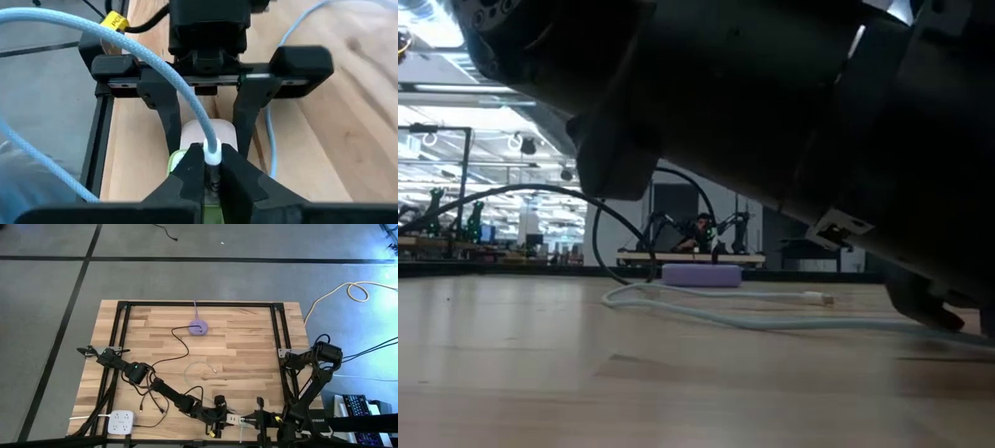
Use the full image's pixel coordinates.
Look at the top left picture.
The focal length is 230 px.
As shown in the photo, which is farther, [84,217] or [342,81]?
[342,81]

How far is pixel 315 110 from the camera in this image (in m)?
0.228

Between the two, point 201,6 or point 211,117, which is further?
point 211,117

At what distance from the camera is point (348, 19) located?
0.324 metres

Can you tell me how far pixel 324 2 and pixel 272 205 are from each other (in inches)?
15.46

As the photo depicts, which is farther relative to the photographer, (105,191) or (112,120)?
(112,120)

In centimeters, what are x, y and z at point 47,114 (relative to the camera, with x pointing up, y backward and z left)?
(-1.4, -127.9, 86.4)

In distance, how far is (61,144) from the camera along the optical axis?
113.9 cm

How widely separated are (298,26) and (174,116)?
24.8 cm

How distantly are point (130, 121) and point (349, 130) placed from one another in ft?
0.677

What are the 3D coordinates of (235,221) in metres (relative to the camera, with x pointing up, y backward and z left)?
(-0.035, -0.072, -0.011)

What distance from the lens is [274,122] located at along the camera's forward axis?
223 millimetres

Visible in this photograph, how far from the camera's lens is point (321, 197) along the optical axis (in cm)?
17.6

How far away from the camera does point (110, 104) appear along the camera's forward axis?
0.255 m

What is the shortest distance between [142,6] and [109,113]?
253mm

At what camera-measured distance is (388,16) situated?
1.047 ft

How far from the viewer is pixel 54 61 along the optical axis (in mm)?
1606
